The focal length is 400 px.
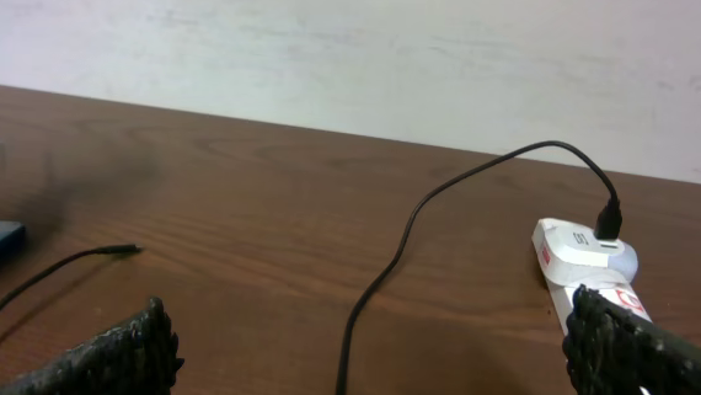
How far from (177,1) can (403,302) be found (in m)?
0.537

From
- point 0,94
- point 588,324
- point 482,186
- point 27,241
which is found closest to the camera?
point 588,324

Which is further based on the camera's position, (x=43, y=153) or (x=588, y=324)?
(x=43, y=153)

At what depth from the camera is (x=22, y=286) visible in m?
0.324

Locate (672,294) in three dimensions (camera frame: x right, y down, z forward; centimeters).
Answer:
(29.7, 9.0, 35.6)

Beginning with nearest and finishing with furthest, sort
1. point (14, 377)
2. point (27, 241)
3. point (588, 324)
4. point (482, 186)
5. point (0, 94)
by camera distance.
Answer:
point (588, 324) → point (14, 377) → point (27, 241) → point (482, 186) → point (0, 94)

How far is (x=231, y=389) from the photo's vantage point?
261 millimetres

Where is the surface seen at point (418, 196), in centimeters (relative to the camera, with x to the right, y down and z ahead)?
(8.3, -0.2, 48.0)

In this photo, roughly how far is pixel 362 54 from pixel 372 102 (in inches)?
2.79

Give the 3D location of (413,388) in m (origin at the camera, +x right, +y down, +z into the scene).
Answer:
(0.043, 0.128, 0.266)

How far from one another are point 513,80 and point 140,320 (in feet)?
1.845

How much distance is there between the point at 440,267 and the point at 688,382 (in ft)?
1.029

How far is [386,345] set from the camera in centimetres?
29.5

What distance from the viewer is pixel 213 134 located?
59.7cm

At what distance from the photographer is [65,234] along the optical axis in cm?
38.6

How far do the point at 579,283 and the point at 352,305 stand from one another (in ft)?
0.602

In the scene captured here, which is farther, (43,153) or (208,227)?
(43,153)

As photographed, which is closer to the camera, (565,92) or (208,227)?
(208,227)

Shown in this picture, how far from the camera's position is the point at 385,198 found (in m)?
0.470

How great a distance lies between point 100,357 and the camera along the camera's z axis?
0.245ft

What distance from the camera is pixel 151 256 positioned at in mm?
365

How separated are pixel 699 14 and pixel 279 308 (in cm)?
58.7

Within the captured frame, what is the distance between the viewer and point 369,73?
1.892 ft
